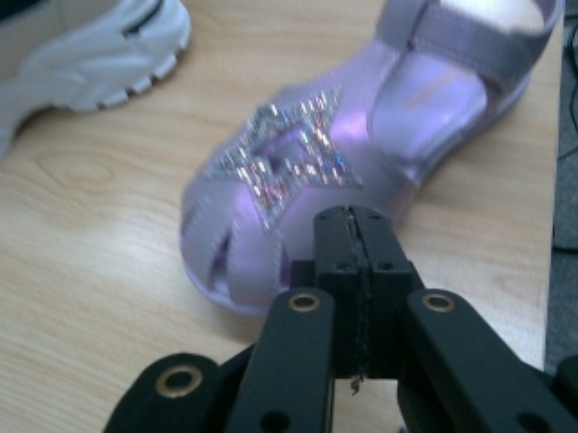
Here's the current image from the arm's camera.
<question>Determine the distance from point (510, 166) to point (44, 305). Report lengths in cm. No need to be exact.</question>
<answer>Approx. 20 centimetres.</answer>
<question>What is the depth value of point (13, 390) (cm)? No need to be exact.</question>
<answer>Approx. 14 centimetres.</answer>
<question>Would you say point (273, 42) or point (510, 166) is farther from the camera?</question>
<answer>Point (273, 42).</answer>
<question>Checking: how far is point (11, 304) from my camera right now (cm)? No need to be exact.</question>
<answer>Approx. 16 centimetres.</answer>
